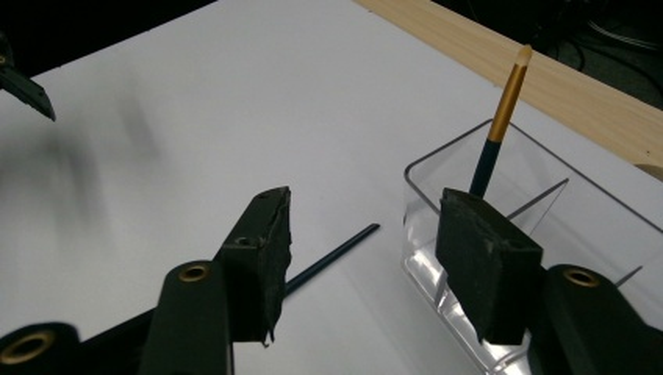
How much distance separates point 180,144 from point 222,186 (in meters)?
0.083

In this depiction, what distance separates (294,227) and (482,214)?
0.197 m

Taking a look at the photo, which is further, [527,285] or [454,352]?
[454,352]

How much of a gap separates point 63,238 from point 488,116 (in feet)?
1.287

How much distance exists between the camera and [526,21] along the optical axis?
126.5cm

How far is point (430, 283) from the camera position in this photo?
8.34 inches

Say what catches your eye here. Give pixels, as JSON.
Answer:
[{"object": "clear divided box", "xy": [594, 227]}]

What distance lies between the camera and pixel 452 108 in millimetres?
315

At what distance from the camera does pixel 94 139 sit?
371 millimetres

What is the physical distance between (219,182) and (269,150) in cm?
5.4

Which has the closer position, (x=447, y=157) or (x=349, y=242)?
(x=447, y=157)

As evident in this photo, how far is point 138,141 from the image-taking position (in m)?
0.357

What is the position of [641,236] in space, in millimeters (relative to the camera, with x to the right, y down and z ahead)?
(124, 20, 134)

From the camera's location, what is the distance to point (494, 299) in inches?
2.78

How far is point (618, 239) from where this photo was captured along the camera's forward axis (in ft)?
0.474

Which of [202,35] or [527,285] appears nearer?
[527,285]

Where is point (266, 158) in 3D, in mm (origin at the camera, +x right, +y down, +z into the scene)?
(-60, -26, 314)

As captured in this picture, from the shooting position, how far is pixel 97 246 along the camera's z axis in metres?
0.286
